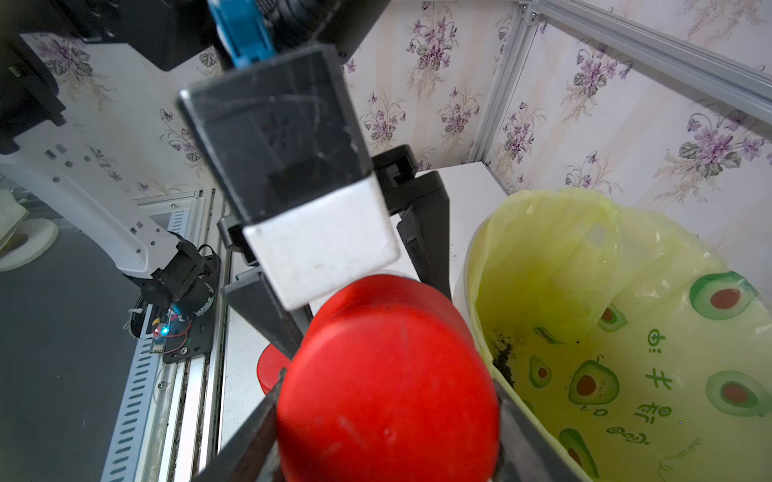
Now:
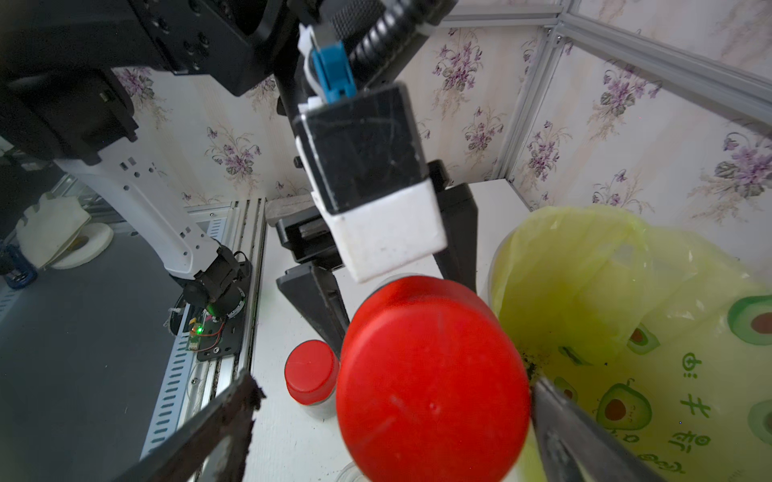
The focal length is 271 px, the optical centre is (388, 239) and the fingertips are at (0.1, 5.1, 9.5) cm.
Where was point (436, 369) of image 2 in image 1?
[392, 388]
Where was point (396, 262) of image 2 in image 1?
[336, 282]
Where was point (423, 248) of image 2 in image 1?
[371, 261]
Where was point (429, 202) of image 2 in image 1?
[374, 204]
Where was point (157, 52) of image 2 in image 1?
[58, 14]
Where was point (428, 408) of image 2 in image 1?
[382, 434]
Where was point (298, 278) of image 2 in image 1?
[247, 287]
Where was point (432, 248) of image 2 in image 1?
[381, 261]
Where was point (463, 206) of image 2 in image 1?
[432, 197]
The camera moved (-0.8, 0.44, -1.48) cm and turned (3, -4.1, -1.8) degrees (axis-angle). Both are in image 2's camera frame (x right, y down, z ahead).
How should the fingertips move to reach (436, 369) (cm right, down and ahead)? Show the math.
In image 1: (392, 388)
Lens distortion: small
With the camera's turn undone = (392, 388) rotated by (-3, 4.1, 1.8) degrees = (407, 408)
Shift in y = 408 - 369 = 39 px
Pixels from centre = 408 - 239 = 169 px
Depth = (focal length · move down - pixels from centre · move ahead) / shift = (271 · 0.44 - 169 · (-1.48)) / 39 = (119.24 - (-250.12)) / 39 = 369.36 / 39 = 9.5 cm
Right of the camera ≈ 1.7 cm
Down from the camera ≈ 4.2 cm
From the fingertips = (right, down, depth) - fingertips = (1.7, 4.2, 9.5) - (0.1, 5.1, 9.5) = (1.6, -0.9, 0.0) cm
Between the fingers? yes
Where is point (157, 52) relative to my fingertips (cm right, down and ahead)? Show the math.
In image 1: (58, 14)
Lens distortion: small
With the camera's turn undone = (58, 14) rotated by (-3, 4.1, 1.8) degrees = (120, 44)
Shift in x = 120 - 157 = -37 px
Pixels from centre = 120 - 388 = -268 px
Depth = (focal length · move right - pixels from centre · move ahead) / shift = (271 · (-0.8) - (-268) · (-1.48)) / (-37) = (-216.8 - 396.64) / (-37) = -613.44 / (-37) = 16.6 cm
Right of the camera ≈ -14.2 cm
Down from the camera ≈ -10.7 cm
From the fingertips = (right, down, depth) - fingertips = (-14.2, -10.7, 16.6) - (0.1, 5.1, 9.5) = (-14.3, -15.8, 7.1) cm
Between the fingers? no
